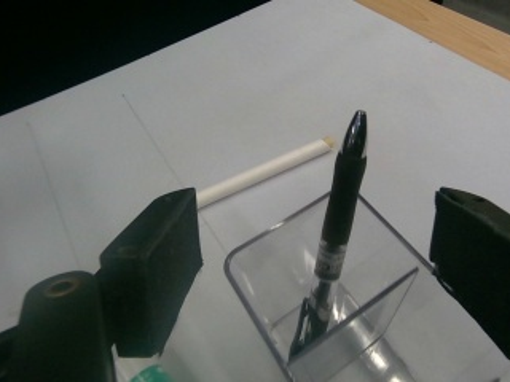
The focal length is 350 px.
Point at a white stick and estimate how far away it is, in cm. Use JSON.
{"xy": [303, 155], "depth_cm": 27.9}
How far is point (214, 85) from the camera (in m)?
0.36
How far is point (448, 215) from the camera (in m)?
0.09
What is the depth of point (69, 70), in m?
0.43
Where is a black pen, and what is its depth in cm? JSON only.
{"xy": [351, 158], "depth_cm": 12.6}
